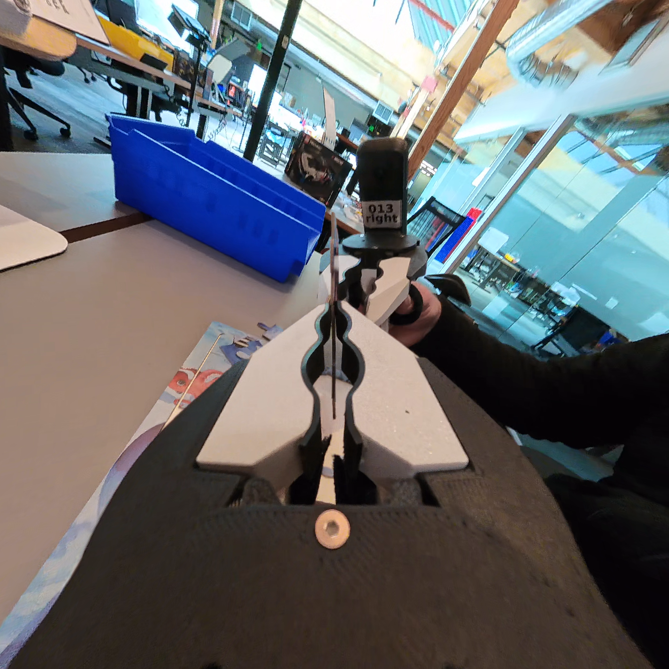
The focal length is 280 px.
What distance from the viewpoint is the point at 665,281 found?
2.919 meters

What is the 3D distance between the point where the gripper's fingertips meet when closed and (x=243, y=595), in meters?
0.123

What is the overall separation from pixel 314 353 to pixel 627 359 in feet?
1.397

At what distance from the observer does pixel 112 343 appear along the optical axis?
23.2 centimetres

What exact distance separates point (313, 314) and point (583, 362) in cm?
40.6

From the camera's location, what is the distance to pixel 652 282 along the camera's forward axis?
299.5 cm

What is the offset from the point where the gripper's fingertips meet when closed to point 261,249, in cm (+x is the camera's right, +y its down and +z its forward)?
(-11.0, -11.2, 26.9)

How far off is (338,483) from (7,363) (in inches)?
9.73

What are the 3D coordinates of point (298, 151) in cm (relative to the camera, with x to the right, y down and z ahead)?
(-22.0, -111.8, 171.4)

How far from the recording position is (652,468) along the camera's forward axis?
282 mm

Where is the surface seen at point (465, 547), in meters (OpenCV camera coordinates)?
(0.022, 0.036, 0.047)

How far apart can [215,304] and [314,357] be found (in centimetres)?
27.2

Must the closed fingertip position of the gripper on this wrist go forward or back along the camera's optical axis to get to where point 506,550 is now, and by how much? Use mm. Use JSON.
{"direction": "back", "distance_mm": 105}

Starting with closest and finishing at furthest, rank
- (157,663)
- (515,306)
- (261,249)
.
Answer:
1. (157,663)
2. (261,249)
3. (515,306)

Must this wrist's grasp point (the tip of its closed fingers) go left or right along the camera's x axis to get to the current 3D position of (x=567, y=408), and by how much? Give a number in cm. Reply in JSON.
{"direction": "right", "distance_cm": 28.6}

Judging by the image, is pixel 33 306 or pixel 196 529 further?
pixel 33 306

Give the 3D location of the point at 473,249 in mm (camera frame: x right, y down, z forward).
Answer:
(2231, -1365, 4499)

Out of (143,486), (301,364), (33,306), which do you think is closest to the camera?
(143,486)

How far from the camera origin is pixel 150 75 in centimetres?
195.9

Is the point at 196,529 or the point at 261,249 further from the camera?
the point at 261,249

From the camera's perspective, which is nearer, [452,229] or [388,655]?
[388,655]

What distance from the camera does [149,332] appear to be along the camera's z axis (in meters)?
0.257

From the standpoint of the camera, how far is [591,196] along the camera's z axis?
3580 mm

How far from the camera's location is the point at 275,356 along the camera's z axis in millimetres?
96

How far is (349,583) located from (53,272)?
349 mm

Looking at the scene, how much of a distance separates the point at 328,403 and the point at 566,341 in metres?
3.528

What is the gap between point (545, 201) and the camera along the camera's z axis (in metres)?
3.915
